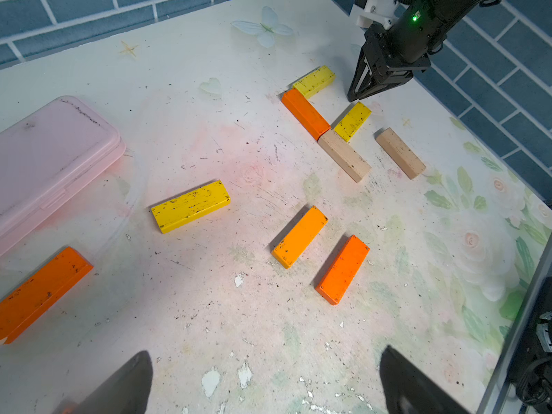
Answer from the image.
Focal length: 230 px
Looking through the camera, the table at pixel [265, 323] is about 25.8 cm away.
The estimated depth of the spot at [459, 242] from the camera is 37.7 cm.
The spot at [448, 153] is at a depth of 45.4 cm.
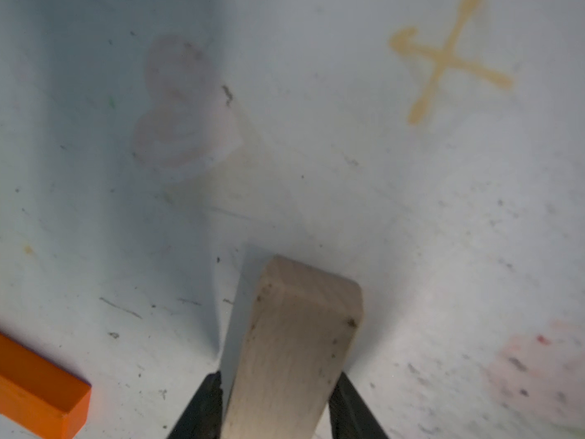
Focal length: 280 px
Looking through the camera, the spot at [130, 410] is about 12.2 cm away.
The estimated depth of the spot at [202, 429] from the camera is 6.7 cm.
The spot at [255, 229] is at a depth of 8.4 cm.
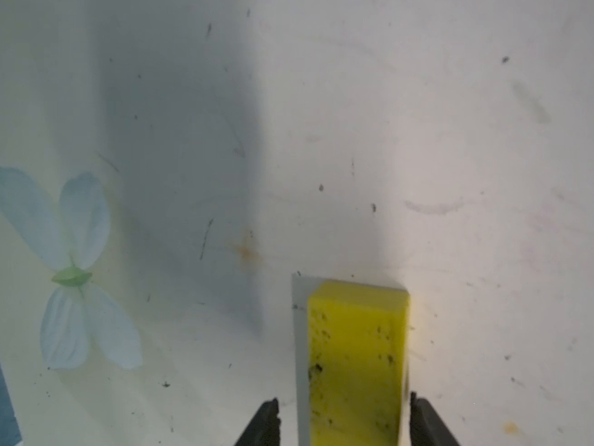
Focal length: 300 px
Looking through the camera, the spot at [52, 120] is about 14.4 cm away.
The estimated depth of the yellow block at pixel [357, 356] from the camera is 8.3 cm.
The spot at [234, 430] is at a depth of 13.7 cm.
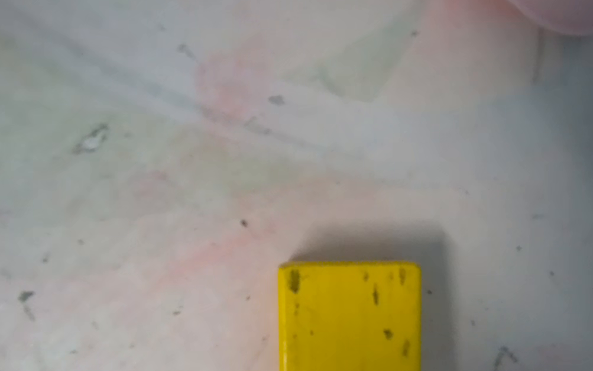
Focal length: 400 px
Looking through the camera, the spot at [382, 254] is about 9.4 cm away.
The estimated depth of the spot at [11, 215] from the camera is 9.8 cm.
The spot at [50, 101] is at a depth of 10.1 cm.
